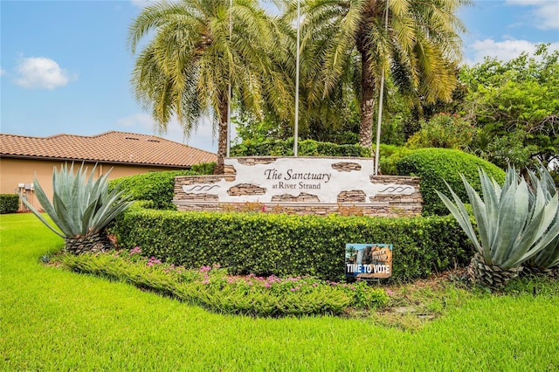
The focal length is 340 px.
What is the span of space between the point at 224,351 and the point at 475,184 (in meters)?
8.33

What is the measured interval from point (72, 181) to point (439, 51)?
12054 millimetres

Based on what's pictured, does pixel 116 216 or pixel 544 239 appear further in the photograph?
pixel 116 216

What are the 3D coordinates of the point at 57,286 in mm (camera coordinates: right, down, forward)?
(-3605, 1636, 5516)

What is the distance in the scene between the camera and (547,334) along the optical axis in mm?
3727

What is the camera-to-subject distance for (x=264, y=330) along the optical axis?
12.9ft

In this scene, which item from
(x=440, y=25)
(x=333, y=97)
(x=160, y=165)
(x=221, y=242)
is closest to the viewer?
(x=221, y=242)

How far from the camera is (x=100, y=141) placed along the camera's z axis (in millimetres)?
23047

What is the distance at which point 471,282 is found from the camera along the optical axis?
539 centimetres

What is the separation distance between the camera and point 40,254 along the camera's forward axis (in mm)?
7816

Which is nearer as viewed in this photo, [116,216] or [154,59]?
[116,216]

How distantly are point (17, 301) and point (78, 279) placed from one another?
112cm

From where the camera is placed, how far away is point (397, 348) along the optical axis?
3447mm

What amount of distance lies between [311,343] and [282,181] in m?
6.02

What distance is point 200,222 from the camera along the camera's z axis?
21.4 feet

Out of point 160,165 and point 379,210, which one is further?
point 160,165

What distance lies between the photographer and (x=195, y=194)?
1016 cm

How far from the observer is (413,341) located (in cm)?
361

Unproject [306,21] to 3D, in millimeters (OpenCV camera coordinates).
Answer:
(998, -6168, 12742)

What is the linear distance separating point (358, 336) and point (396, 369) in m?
0.72

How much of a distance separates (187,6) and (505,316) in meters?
12.4

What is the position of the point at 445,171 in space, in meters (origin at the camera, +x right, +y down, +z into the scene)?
(4.52, -0.39, 9.23)

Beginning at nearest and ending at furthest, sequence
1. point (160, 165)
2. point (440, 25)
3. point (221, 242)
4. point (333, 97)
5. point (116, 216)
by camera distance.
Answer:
point (221, 242) < point (116, 216) < point (440, 25) < point (333, 97) < point (160, 165)
